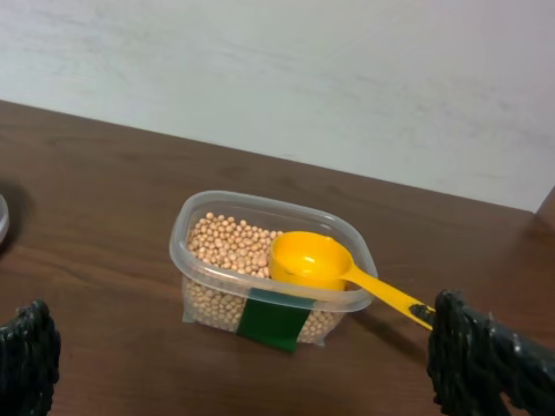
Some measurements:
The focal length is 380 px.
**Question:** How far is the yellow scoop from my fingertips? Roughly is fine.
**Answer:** That's about 8 inches.

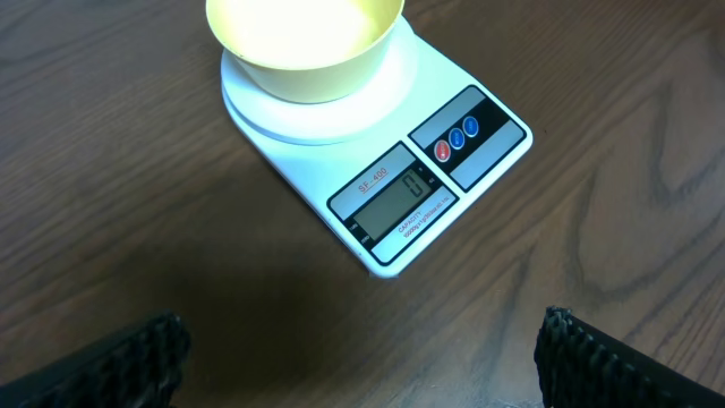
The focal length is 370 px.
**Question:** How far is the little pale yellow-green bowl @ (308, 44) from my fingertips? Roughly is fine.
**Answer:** That's about 8 inches.

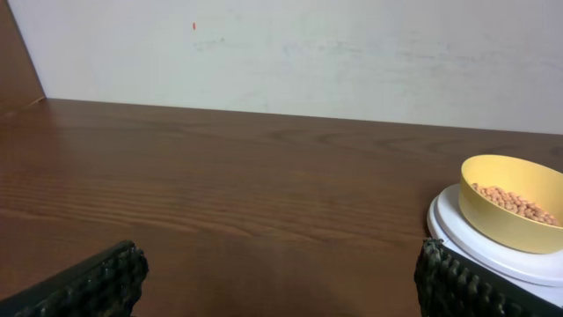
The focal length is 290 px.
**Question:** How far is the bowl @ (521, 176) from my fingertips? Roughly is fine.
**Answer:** That's about 14 inches.

